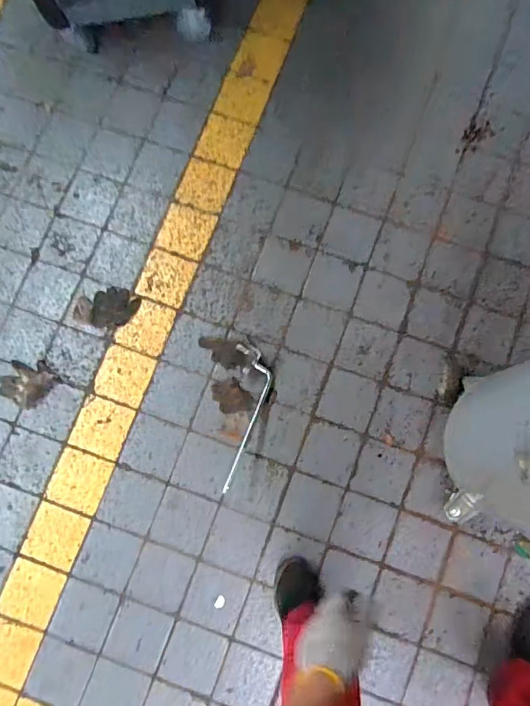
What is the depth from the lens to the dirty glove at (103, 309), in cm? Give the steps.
Edges: (73, 307), (139, 307)
Real size parallel to the image plane ≈ 19.4 cm
Size in the image = 139 - 73 = 66 px
Focal length ≈ 460 px
Distance = focal length * real size / size in the image = 460 * 19.4 / 66 = 135.2 cm
